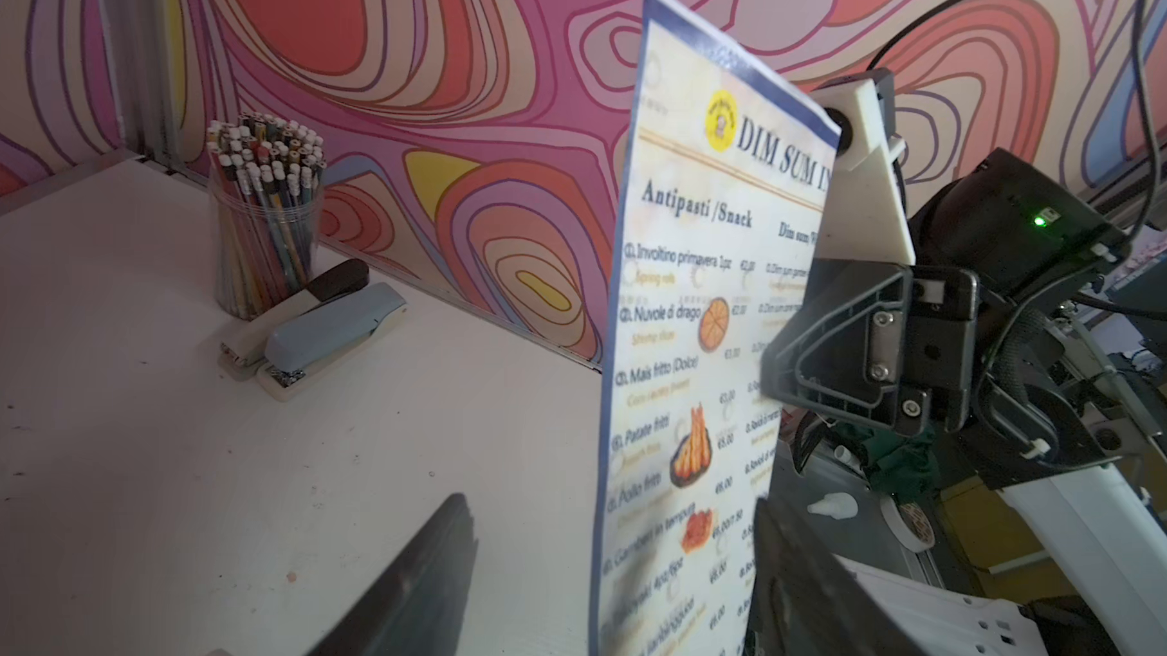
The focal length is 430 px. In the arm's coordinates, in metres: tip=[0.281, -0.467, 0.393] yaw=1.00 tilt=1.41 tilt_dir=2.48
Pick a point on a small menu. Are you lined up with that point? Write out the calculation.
Small menu: at (733, 142)
Spot straight below the gripper: (580, 545)
Offset right in the picture ~ 0.004 m
Offset up in the picture ~ 0.070 m
Picture right, in the arm's axes = (cos(yaw), sin(yaw)) = (cos(1.00), sin(1.00)) = (0.540, 0.841)
Picture up, in the arm's axes = (-sin(yaw), cos(yaw)) = (-0.841, 0.540)
Move = offset right * picture right + offset up * picture up = 0.004 * (0.540, 0.841) + 0.070 * (-0.841, 0.540) = (-0.057, 0.041) m
Goal = tip + move = (0.281, -0.467) + (-0.057, 0.041) = (0.224, -0.426) m
Length of the move = sqrt((-0.057)**2 + 0.041**2) = 0.070 m
Lined up (within 0.02 m)? 0.070 >= 0.02, so no
